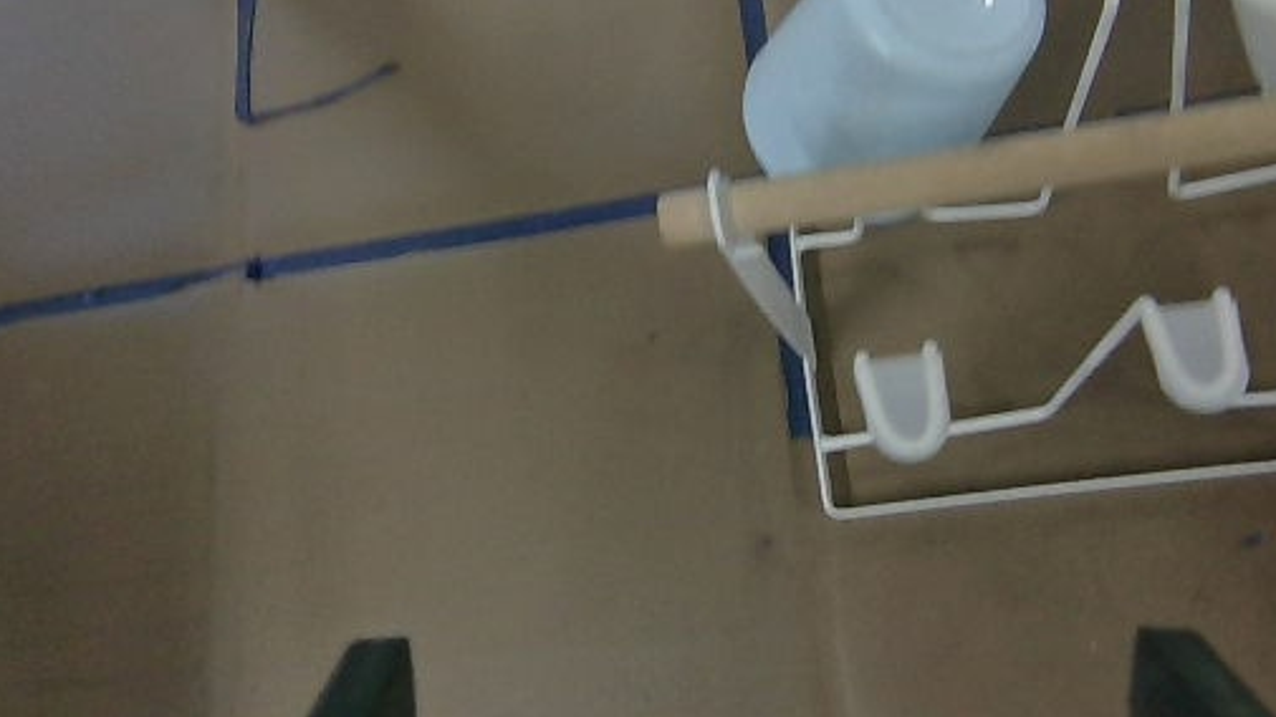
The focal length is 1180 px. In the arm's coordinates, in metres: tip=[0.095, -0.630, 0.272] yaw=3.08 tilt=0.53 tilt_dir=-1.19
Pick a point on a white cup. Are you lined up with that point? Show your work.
White cup: at (903, 54)
Spot straight below the gripper: (916, 668)
Offset right in the image ~ 0.023 m
Offset up in the image ~ 0.148 m
Image right, in the arm's axes = (cos(yaw), sin(yaw)) = (cos(3.08), sin(3.08)) = (-0.998, 0.062)
Image up, in the arm's axes = (-sin(yaw), cos(yaw)) = (-0.062, -0.998)
Move = offset right * image right + offset up * image up = 0.023 * (-0.998, 0.062) + 0.148 * (-0.062, -0.998) = (-0.032, -0.146) m
Goal = tip + move = (0.095, -0.630) + (-0.032, -0.146) = (0.063, -0.776) m
Length of the move = sqrt((-0.032)**2 + (-0.146)**2) = 0.149 m
Lined up (within 0.02 m)? 0.149 >= 0.02, so no
